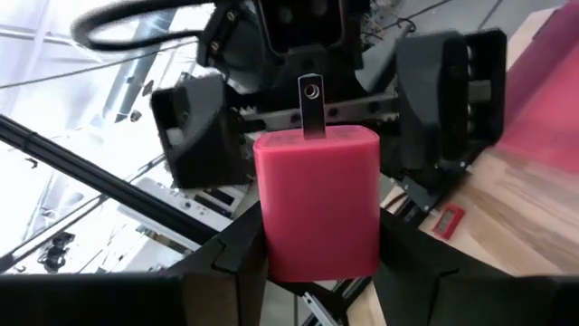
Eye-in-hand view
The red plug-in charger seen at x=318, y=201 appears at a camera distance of 76 millimeters.
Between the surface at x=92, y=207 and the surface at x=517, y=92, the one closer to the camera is the surface at x=517, y=92.
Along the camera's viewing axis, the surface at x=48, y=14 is 2441 millimeters out.
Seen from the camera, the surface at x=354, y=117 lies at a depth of 154 millimeters.
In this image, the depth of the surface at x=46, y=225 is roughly 3509 millimeters.
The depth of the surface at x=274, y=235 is 79 millimeters.
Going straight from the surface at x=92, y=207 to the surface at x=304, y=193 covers 4480 millimeters.
